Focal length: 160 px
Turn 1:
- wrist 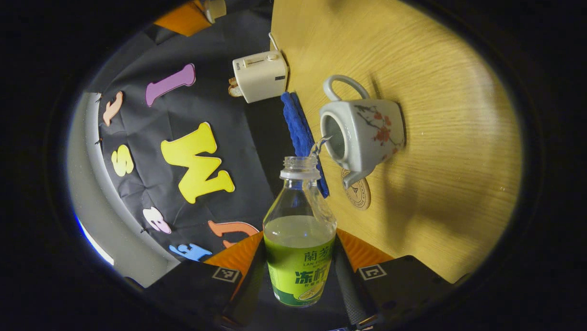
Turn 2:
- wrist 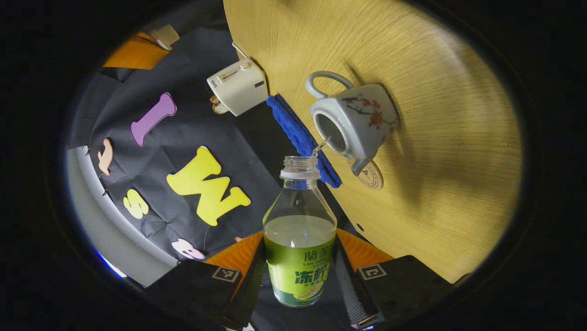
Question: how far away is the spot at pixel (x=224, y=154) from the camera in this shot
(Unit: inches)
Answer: 22.3 in

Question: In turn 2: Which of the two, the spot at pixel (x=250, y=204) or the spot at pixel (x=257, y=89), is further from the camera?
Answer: the spot at pixel (x=250, y=204)

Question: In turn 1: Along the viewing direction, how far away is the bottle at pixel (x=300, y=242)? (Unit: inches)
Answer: 3.5 in

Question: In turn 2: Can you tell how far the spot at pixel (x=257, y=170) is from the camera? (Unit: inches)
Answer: 23.3 in

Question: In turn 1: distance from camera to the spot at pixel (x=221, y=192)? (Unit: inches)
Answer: 23.4 in

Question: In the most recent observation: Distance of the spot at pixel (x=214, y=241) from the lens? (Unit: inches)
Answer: 25.0 in

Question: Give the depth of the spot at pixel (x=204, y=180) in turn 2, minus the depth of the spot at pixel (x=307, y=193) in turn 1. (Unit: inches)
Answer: 18.2 in

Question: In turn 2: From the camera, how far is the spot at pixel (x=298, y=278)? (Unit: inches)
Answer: 3.5 in

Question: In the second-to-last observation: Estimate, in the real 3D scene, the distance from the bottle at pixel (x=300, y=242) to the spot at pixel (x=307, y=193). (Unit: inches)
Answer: 1.6 in

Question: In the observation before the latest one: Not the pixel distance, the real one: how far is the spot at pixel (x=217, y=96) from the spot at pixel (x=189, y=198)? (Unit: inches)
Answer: 20.6 in

